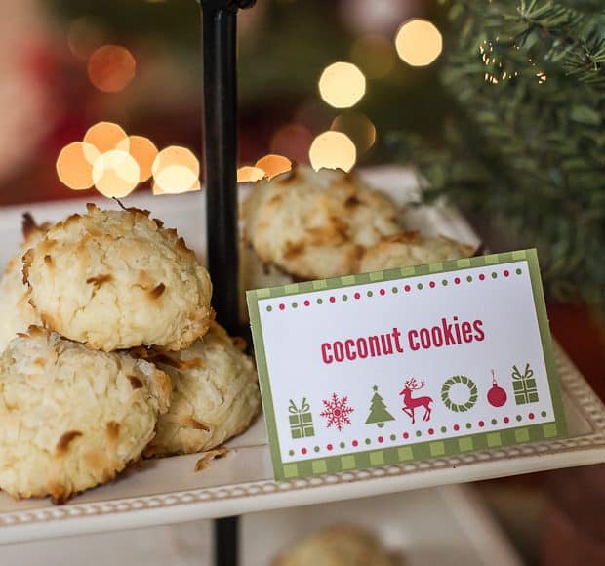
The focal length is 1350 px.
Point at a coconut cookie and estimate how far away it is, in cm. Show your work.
Pixel: (119, 281)
Edges: (23, 258), (209, 306)
Span in the image = sqrt((209 - 23)**2 + (306 - 258)**2) = 192 px
Actual span ~ 5.8 cm
Distance = focal length * actual span / span in the image = 1350 * 5.8 / 192 = 40.8 cm
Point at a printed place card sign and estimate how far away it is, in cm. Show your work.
Pixel: (406, 364)
Edges: (262, 384), (549, 343)
Span in the image = sqrt((549 - 262)**2 + (384 - 343)**2) = 290 px
Actual span ~ 8.9 cm
Distance = focal length * actual span / span in the image = 1350 * 8.9 / 290 = 41.4 cm
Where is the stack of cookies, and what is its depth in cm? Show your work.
Pixel: (330, 230)
Edges: (244, 222), (474, 250)
Span in the image = sqrt((474 - 244)**2 + (250 - 222)**2) = 232 px
Actual span ~ 8.7 cm
Distance = focal length * actual span / span in the image = 1350 * 8.7 / 232 = 50.6 cm
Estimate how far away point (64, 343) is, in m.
0.412
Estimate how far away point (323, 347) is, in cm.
41.0
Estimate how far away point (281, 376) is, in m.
0.408
